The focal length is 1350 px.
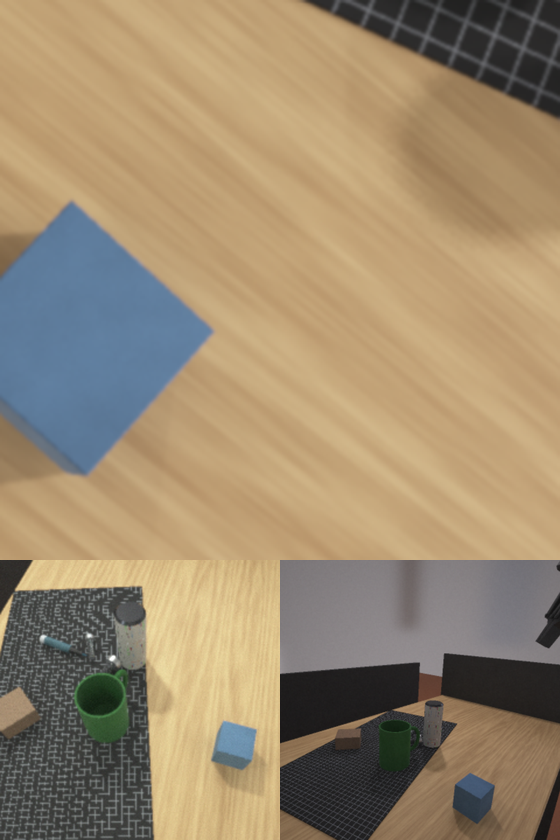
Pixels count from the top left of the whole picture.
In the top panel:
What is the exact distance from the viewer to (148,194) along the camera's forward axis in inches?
16.87

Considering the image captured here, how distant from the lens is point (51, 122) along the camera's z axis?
42.3cm

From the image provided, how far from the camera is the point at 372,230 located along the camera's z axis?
0.45m

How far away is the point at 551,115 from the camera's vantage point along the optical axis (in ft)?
1.53

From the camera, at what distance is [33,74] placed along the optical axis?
0.42 m
